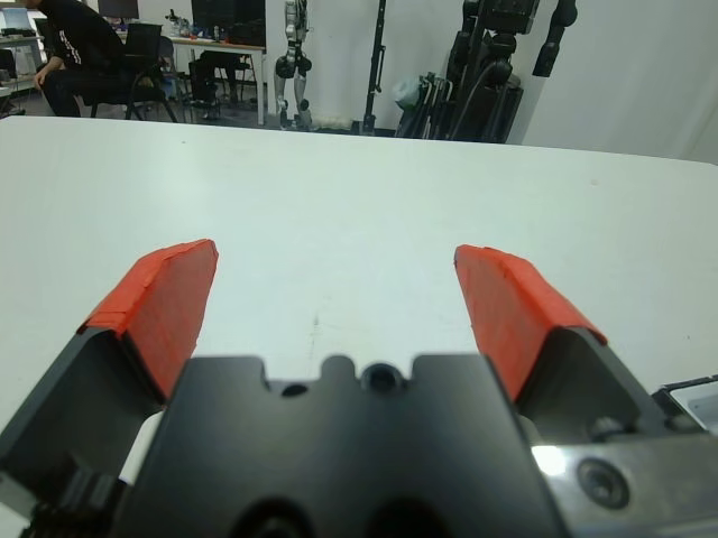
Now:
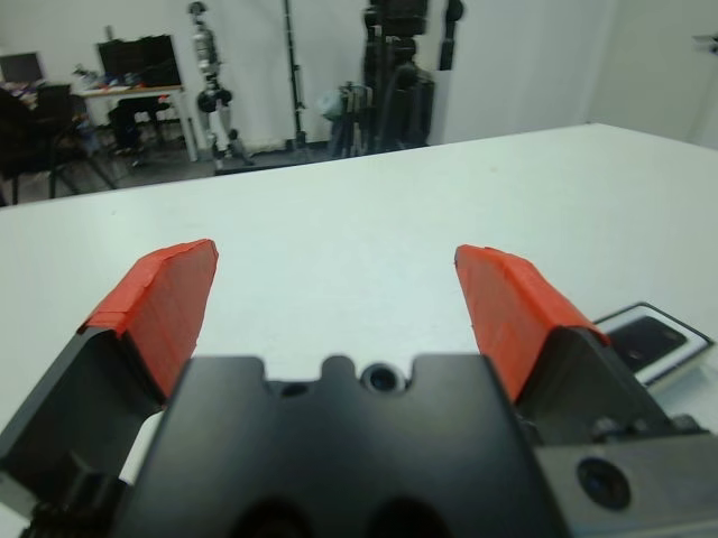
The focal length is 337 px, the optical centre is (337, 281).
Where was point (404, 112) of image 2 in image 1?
[484, 113]
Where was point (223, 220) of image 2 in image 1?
[291, 171]
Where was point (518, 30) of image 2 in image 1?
[627, 50]
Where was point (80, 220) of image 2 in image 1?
[150, 143]
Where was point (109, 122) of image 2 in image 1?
[189, 72]
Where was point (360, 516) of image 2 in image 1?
on the gripper
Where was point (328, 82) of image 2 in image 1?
[409, 69]
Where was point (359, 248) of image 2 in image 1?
[433, 227]
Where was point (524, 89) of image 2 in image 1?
[619, 113]
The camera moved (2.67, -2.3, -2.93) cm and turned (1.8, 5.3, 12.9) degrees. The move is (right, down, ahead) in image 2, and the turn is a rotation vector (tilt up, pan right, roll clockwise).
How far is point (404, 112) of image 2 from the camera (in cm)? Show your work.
In image 1: (484, 113)
Lens distortion: small
Corrected for the turn = (484, 113) rotated by (-1.8, -5.3, -12.9) degrees = (409, 107)
Shift in x = 409 − 404 = 5 px, too small to triangulate
Estimated depth ≈ 226.2 cm
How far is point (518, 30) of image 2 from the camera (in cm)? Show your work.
In image 1: (627, 50)
Lens distortion: too large to triangulate
Estimated depth ≈ 234.4 cm
